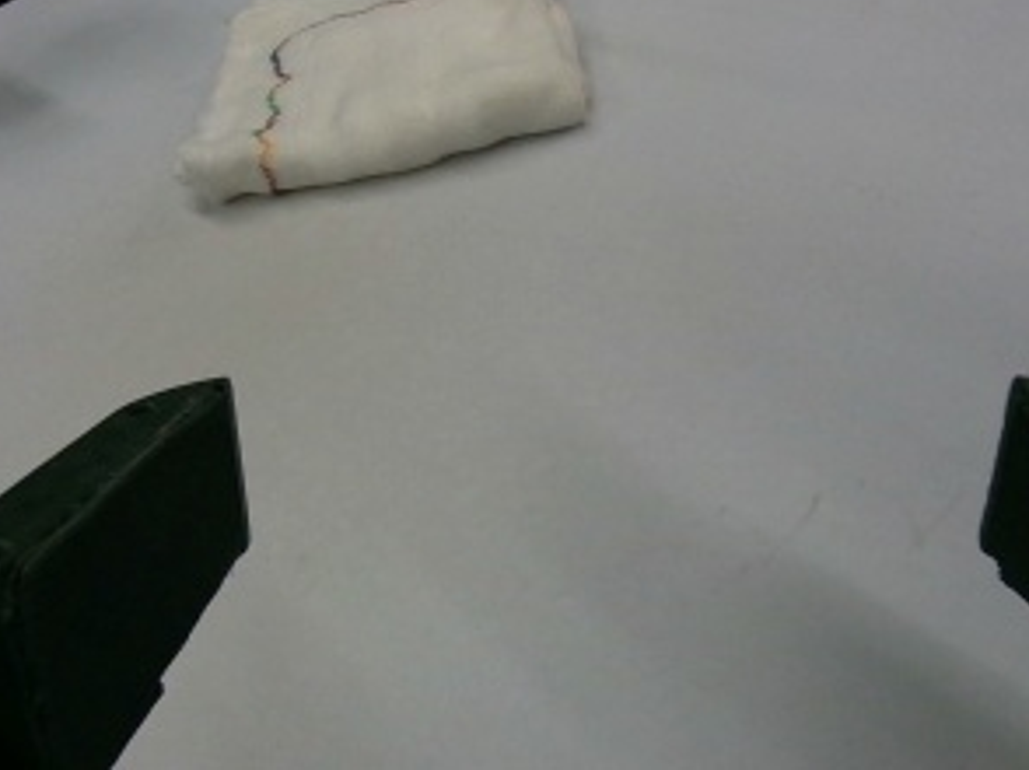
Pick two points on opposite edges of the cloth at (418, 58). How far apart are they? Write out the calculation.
Real size ≈ 14.2 cm
Edges: (199, 118), (567, 18)
Size in the image = √((567 - 199)² + (118 - 18)²) = 381 px
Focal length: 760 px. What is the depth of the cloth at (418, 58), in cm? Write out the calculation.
Distance from the camera = focal length × real size / size in the image = 760 × 14.2 / 381 = 28.3 cm
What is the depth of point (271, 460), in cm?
18.7
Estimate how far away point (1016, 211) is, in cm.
17.7
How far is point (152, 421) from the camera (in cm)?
7.8
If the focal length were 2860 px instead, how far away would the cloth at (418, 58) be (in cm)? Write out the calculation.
Distance from the camera = focal length × real size / size in the image = 2860 × 14.2 / 381 = 106.6 cm
